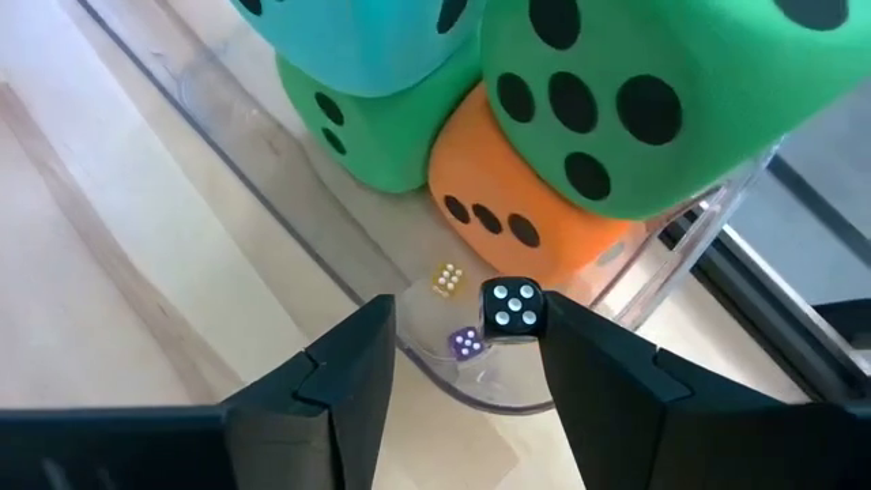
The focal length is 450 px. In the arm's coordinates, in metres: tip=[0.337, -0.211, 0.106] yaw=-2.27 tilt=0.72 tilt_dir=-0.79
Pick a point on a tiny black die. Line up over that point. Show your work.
Tiny black die: pixel (515, 306)
Going straight down, the gripper lands at: (474, 320)
Offset right in the picture ≈ 0.009 m
Offset up in the picture ≈ 0.002 m
Picture right, in the arm's axes = (cos(yaw), sin(yaw)) = (cos(-2.27), sin(-2.27)) = (-0.644, -0.765)
Picture up, in the arm's axes = (-sin(yaw), cos(yaw)) = (0.765, -0.644)
Move = offset right · picture right + offset up · picture up = 0.009 · (-0.644, -0.765) + 0.002 · (0.765, -0.644) = (-0.004, -0.008) m
Goal = tip + move = (0.337, -0.211) + (-0.004, -0.008) = (0.333, -0.219) m
Distance to move = √((-0.004)² + (-0.008)²) = 0.009 m
Lined up to begin with (within 0.02 m)? 0.009 < 0.02, so yes
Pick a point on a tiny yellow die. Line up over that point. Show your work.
Tiny yellow die: pixel (445, 281)
Going straight down, the gripper lands at: (474, 320)
Offset right in the picture ≈ 0.005 m (measured parallel to the ground, though from here the point appears left of the landing spot)
Offset up in the picture ≈ 0.042 m
Picture right, in the arm's axes = (cos(yaw), sin(yaw)) = (cos(-2.27), sin(-2.27)) = (-0.644, -0.765)
Picture up, in the arm's axes = (-sin(yaw), cos(yaw)) = (0.765, -0.644)
Move = offset right · picture right + offset up · picture up = 0.005 · (-0.644, -0.765) + 0.042 · (0.765, -0.644) = (0.029, -0.031) m
Goal = tip + move = (0.337, -0.211) + (0.029, -0.031) = (0.366, -0.242) m
Distance to move = √(0.029² + (-0.031)²) = 0.042 m
Lined up to begin with (within 0.02 m)? 0.042 ≥ 0.02, so no
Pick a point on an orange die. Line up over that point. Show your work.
Orange die: pixel (511, 217)
Going straight down, the gripper lands at: (474, 320)
Offset right in the picture ≈ 0.025 m
Offset up in the picture ≈ 0.051 m
Picture right, in the arm's axes = (cos(yaw), sin(yaw)) = (cos(-2.27), sin(-2.27)) = (-0.644, -0.765)
Picture up, in the arm's axes = (-sin(yaw), cos(yaw)) = (0.765, -0.644)
Move = offset right · picture right + offset up · picture up = 0.025 · (-0.644, -0.765) + 0.051 · (0.765, -0.644) = (0.023, -0.052) m
Goal = tip + move = (0.337, -0.211) + (0.023, -0.052) = (0.360, -0.263) m
Distance to move = √(0.023² + (-0.052)²) = 0.057 m
Lined up to begin with (within 0.02 m)? 0.057 ≥ 0.02, so no
